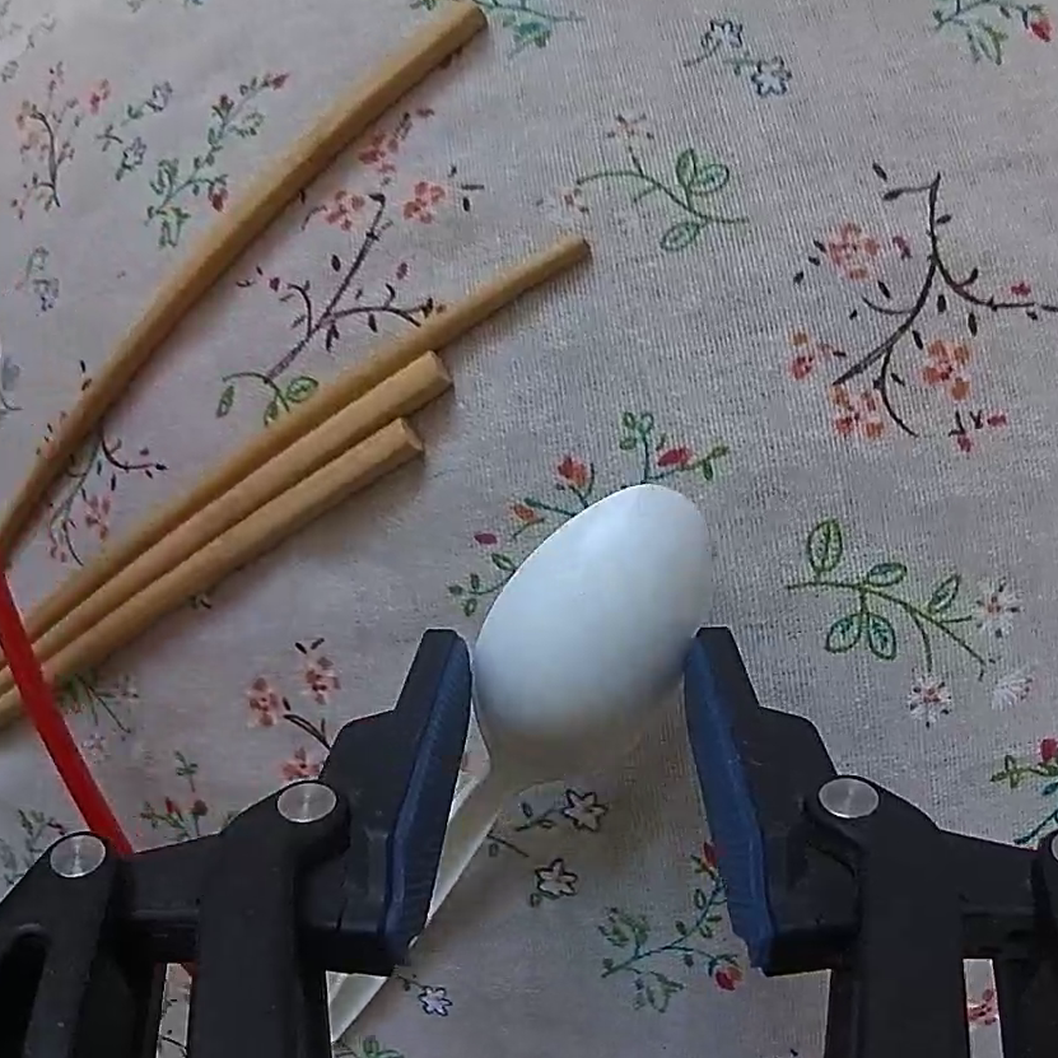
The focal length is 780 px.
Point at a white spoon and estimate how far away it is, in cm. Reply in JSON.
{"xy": [579, 648], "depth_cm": 10.5}
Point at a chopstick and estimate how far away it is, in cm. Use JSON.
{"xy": [460, 22], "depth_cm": 16.1}
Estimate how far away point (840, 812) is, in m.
0.071
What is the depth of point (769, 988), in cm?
13.2
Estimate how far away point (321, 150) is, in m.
0.165
